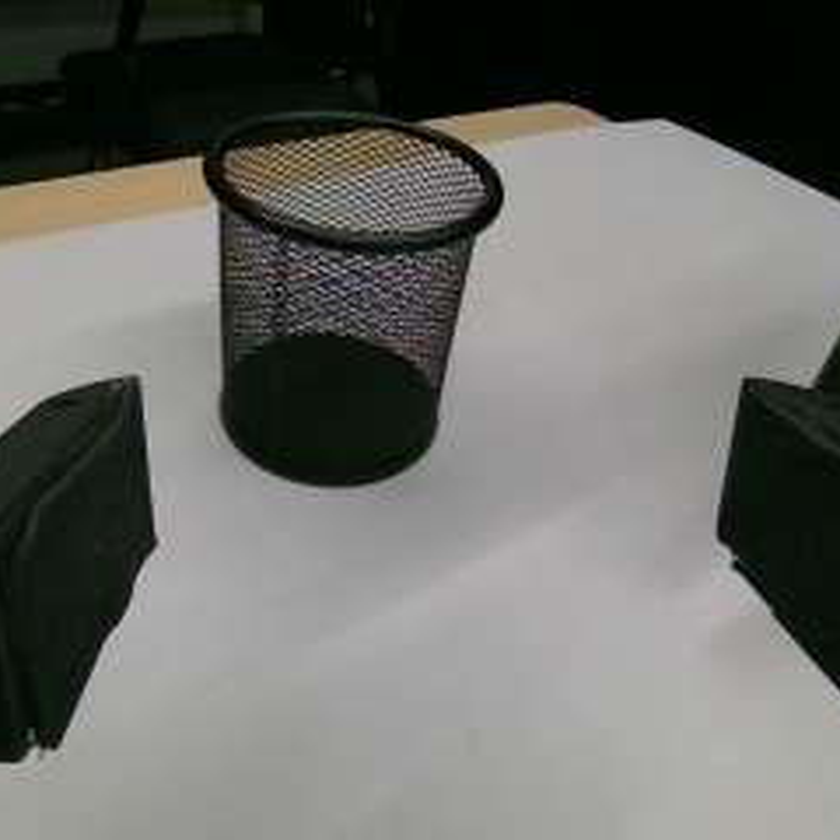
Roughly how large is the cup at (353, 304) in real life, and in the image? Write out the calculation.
Real span ≈ 12.7 cm
Edge pixels: (353, 113), (353, 484)
Span in pixels = 484 - 113 = 371 px
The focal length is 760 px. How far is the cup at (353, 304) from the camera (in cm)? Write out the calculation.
Distance = focal length * real span / span in pixels = 760 * 12.7 / 371 = 26.0 cm
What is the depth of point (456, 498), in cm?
26.8
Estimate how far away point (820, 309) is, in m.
0.404
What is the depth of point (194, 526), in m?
0.245
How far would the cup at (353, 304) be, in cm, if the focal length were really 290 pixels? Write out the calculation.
Distance = focal length * real span / span in pixels = 290 * 12.7 / 371 = 9.9 cm
